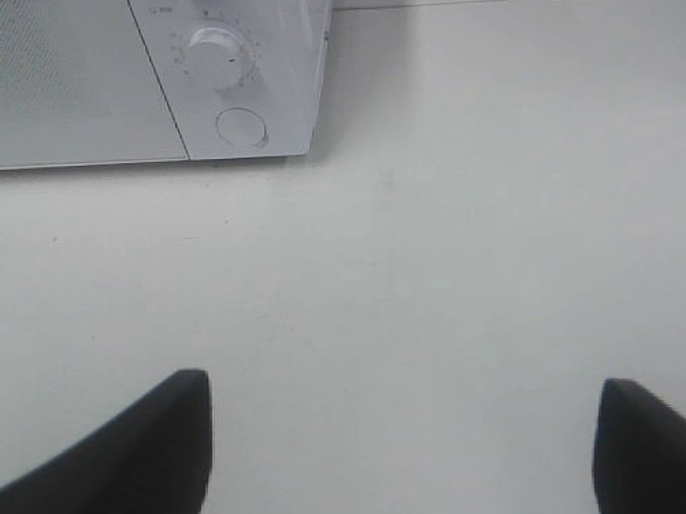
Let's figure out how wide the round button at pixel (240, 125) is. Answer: ~1.3 inches
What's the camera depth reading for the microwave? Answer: ~17.5 inches
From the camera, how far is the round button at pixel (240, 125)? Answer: ~19.4 inches
